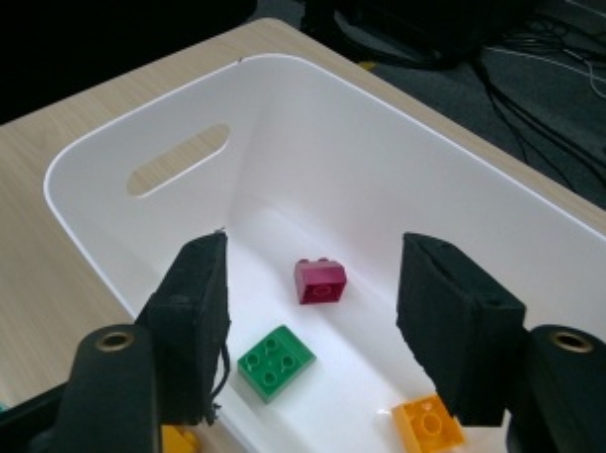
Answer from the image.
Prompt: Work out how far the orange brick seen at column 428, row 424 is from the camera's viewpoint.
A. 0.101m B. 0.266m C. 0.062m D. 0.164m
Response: B.

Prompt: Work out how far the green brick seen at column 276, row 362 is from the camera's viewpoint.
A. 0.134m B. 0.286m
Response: B.

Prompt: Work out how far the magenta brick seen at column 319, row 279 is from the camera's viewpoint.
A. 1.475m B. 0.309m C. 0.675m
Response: B.

